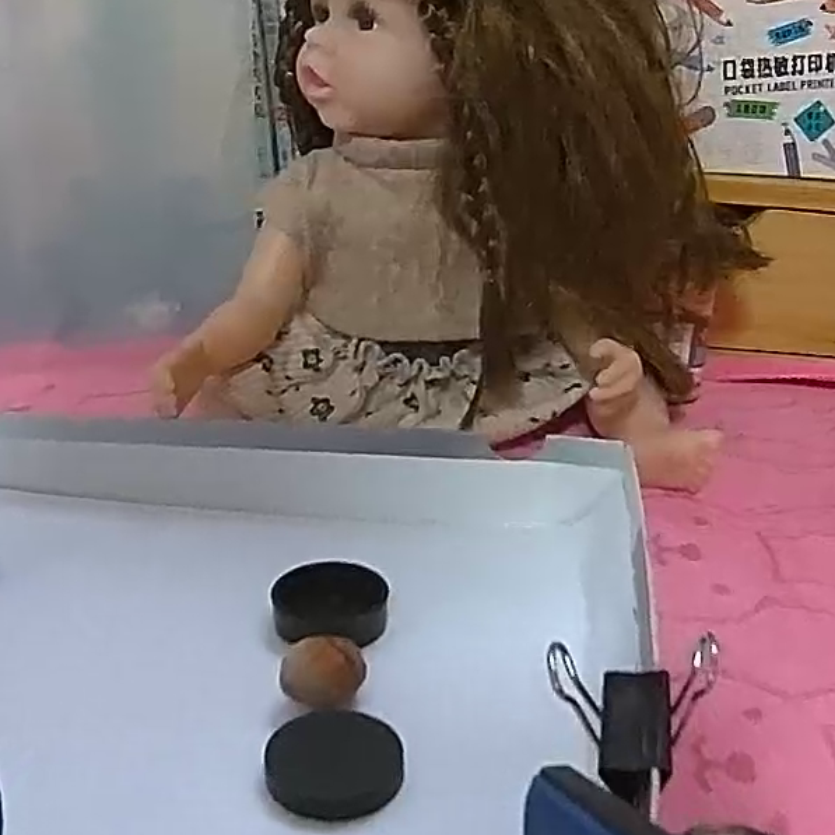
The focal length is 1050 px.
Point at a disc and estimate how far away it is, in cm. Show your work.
Pixel: (327, 767)
Edges: (265, 765), (403, 765)
Apparent span = 403 - 265 = 138 px
Physical span ~ 3.3 cm
Distance from the camera = focal length * physical span / apparent span = 1050 * 3.3 / 138 = 25.1 cm
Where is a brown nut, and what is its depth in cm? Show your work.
Pixel: (320, 672)
Edges: (280, 672), (365, 672)
Apparent span = 365 - 280 = 85 px
Physical span ~ 2.2 cm
Distance from the camera = focal length * physical span / apparent span = 1050 * 2.2 / 85 = 27.2 cm
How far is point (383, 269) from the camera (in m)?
0.390
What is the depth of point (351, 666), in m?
0.264
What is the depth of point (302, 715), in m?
0.256
